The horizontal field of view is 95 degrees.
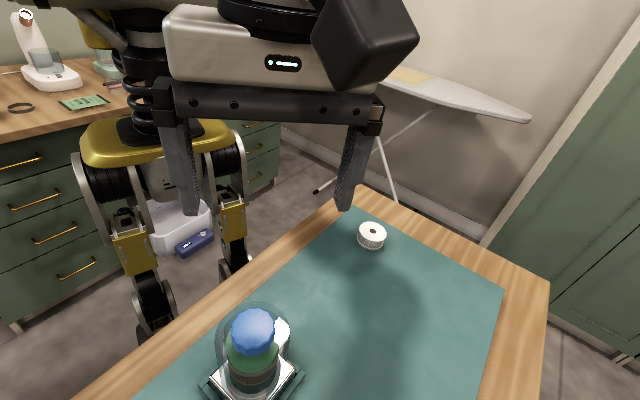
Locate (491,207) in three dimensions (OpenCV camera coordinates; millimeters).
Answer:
(1056, 46, 1806)

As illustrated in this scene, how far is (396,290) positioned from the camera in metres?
0.483

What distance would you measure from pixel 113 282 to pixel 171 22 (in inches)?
62.25

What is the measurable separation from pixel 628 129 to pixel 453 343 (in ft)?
3.727

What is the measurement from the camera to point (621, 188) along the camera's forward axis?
1086 millimetres

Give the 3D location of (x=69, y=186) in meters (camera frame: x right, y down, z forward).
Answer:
(-0.866, -0.047, 1.014)

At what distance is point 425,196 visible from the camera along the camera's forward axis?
2042mm

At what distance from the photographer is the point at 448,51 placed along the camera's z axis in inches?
62.12

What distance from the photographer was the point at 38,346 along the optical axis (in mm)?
1114

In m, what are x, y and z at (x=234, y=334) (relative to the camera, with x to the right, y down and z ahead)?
(-0.077, 0.121, 0.264)

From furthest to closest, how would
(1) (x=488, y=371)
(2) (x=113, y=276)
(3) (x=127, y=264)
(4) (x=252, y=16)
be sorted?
(2) (x=113, y=276)
(3) (x=127, y=264)
(1) (x=488, y=371)
(4) (x=252, y=16)

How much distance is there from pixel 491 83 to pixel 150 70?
1620 mm

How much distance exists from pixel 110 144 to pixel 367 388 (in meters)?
0.603

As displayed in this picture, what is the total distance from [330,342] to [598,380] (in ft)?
5.437

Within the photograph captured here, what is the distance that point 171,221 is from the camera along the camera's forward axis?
5.389ft

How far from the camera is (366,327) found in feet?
1.397

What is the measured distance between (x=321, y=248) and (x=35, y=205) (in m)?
1.030

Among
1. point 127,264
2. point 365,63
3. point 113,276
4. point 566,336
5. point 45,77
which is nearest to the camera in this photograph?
point 365,63

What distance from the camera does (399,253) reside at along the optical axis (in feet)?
1.802

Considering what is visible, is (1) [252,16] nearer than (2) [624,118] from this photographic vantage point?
Yes

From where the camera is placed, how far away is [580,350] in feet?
4.662

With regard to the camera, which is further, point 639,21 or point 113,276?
point 113,276
